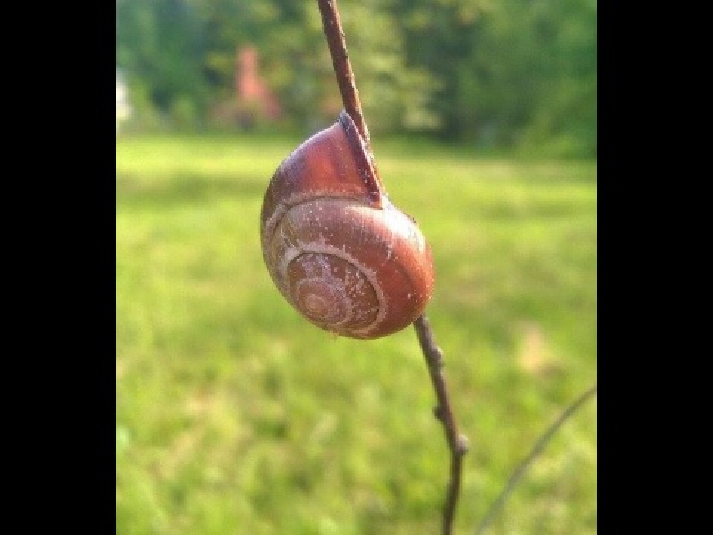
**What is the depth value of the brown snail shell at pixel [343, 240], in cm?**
around 11.0 cm

